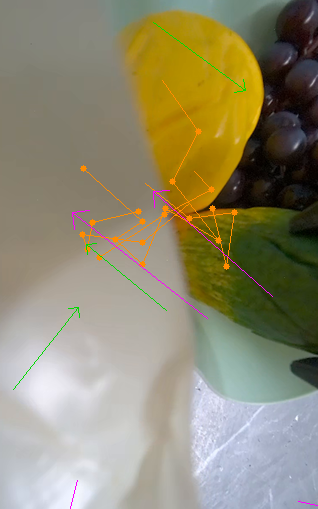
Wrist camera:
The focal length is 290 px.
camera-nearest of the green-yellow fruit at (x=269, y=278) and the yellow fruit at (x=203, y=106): The green-yellow fruit.
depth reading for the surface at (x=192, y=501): 0.15 m.
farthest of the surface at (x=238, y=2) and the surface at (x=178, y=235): The surface at (x=238, y=2).
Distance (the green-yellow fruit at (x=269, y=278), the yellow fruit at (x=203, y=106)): 0.07 m.
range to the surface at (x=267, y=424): 0.17 m.
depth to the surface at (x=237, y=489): 0.16 m.
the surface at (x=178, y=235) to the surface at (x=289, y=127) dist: 0.08 m.
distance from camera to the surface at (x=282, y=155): 0.15 m.
